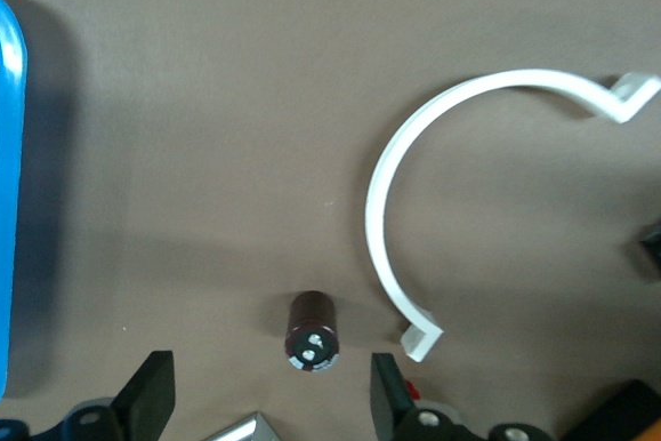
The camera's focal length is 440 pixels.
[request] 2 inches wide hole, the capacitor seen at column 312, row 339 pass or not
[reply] Yes
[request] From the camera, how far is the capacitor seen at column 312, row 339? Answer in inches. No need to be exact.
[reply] 9 inches
